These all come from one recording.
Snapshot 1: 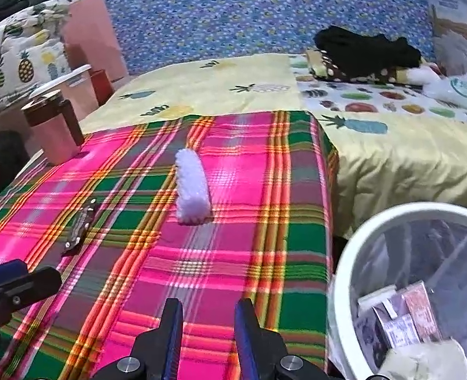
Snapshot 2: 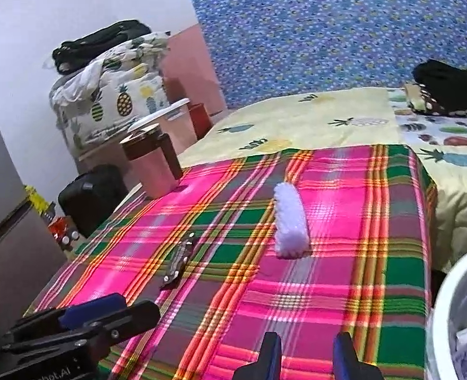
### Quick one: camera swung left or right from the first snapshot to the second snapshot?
left

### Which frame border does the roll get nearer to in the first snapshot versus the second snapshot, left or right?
left

